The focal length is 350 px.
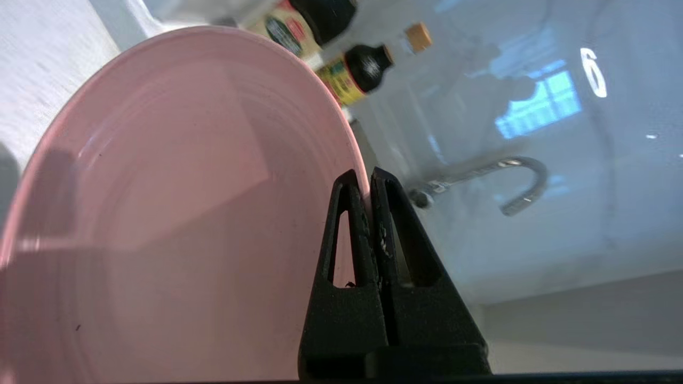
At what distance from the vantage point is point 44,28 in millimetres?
327

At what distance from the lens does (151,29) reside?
42.5cm

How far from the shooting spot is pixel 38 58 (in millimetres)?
311

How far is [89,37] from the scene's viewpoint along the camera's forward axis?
0.36 metres

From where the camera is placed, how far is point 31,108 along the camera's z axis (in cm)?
28.9

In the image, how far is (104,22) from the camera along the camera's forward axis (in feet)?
1.26

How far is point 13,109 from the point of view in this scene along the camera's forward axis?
0.28m

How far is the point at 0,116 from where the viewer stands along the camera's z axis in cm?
27.0
